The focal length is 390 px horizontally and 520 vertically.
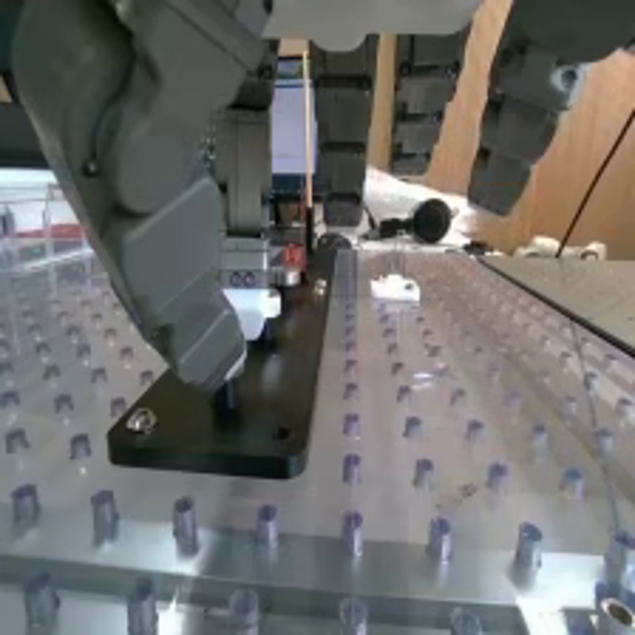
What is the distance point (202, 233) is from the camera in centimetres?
8.3

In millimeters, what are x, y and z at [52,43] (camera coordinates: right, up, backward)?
(-42, 32, -61)

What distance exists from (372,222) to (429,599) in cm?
120.4

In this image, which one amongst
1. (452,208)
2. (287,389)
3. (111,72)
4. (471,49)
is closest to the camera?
(111,72)

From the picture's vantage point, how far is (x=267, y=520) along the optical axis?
10.9 cm

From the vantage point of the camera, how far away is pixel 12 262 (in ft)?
1.356

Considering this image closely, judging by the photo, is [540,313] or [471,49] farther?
[471,49]

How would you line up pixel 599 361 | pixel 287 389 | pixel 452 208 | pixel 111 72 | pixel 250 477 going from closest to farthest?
pixel 111 72 → pixel 250 477 → pixel 287 389 → pixel 599 361 → pixel 452 208

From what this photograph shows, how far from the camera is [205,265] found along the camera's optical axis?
88mm

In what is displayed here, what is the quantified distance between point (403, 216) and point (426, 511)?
117.2cm

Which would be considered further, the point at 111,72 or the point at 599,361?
the point at 599,361

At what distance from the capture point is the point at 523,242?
8.862 feet

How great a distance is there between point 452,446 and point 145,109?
12.9 centimetres

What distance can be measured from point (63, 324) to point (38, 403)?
100 mm

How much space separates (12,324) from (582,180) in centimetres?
326.8

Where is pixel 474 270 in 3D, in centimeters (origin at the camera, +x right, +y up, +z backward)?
(17.1, 3.8, -43.2)

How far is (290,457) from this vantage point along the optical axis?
124mm

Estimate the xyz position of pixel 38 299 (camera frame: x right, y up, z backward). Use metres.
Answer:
(-0.222, 0.010, -0.301)

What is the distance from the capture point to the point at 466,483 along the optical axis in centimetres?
12.8

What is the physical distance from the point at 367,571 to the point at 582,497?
7.6 cm

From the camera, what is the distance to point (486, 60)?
2.502m

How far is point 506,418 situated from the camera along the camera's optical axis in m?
0.163

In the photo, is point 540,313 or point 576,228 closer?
point 540,313
